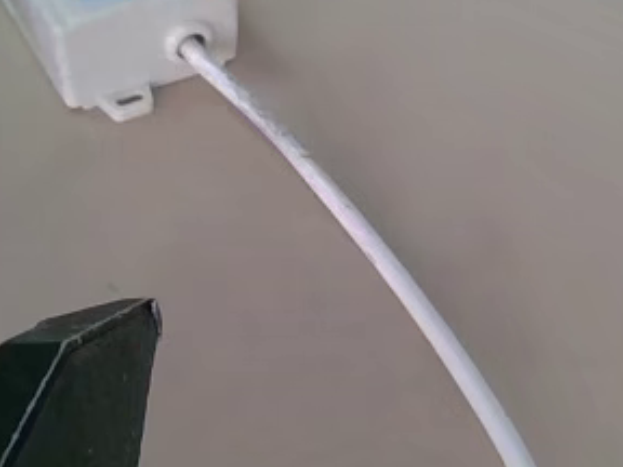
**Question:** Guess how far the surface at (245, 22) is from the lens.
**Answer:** roughly 31.4 cm

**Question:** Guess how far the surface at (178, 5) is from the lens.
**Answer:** roughly 26.3 cm

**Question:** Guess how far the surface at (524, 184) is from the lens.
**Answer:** roughly 28.4 cm

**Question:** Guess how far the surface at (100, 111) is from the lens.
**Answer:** roughly 28.3 cm

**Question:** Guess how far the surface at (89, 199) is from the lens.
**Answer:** roughly 26.0 cm

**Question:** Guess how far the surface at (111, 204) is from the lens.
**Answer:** roughly 26.0 cm

